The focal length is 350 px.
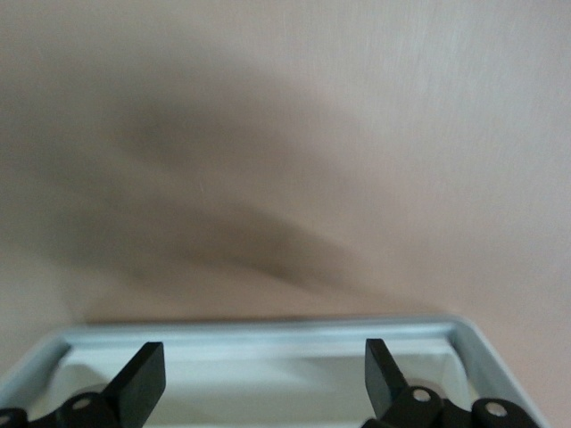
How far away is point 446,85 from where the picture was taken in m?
0.174

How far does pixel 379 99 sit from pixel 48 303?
0.839ft

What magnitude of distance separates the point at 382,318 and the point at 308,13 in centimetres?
18.6

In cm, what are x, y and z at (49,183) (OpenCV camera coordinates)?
(-14.3, -2.1, 20.5)

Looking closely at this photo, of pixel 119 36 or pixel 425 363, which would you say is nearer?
pixel 119 36

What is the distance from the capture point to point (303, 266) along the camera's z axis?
220 millimetres

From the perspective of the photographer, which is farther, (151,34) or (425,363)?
(425,363)

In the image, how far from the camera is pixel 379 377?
0.404 ft

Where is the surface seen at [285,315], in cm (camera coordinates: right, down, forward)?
(-0.2, 6.6, 23.5)

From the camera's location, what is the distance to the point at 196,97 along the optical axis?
0.597 ft

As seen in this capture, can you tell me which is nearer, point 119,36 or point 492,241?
point 119,36

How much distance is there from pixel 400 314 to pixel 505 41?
16.6cm

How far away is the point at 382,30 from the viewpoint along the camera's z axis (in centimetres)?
16.6

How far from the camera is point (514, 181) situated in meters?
0.192

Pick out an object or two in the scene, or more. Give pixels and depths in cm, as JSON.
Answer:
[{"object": "bottom drawer", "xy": [268, 334], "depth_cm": 22.3}]

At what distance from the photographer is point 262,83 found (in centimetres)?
17.8

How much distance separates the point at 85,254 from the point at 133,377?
0.132m

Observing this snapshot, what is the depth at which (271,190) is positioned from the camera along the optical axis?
7.90 inches
